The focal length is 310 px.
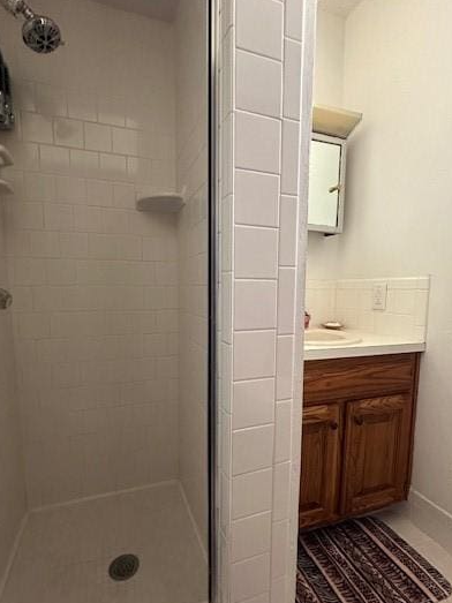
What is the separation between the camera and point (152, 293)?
157cm

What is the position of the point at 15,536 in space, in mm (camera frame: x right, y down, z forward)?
(-857, 961, 1165)

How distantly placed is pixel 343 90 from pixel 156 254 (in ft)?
4.51

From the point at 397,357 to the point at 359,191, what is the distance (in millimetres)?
909

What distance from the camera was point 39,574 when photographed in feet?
3.37

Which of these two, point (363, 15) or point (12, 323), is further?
point (363, 15)

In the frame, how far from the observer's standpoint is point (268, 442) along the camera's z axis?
0.73 m

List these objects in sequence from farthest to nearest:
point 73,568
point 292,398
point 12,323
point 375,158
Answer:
1. point 375,158
2. point 12,323
3. point 73,568
4. point 292,398

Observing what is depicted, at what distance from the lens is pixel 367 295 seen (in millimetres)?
1639

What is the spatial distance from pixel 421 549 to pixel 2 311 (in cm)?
197

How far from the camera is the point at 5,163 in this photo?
120 centimetres

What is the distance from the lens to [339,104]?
1827 mm

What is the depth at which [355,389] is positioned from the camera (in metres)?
1.22

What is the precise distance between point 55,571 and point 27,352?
0.86 metres

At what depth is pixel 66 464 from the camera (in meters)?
1.41

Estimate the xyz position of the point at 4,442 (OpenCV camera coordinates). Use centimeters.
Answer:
(-86, 55, 113)

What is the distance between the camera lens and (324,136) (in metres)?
1.69

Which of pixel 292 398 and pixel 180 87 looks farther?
pixel 180 87

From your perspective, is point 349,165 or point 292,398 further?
point 349,165

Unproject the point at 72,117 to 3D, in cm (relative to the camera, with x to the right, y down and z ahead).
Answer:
(-67, -79, 140)

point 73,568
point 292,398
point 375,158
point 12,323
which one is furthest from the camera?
point 375,158

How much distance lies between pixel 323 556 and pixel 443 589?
40 centimetres

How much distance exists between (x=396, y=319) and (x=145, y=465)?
4.74 feet
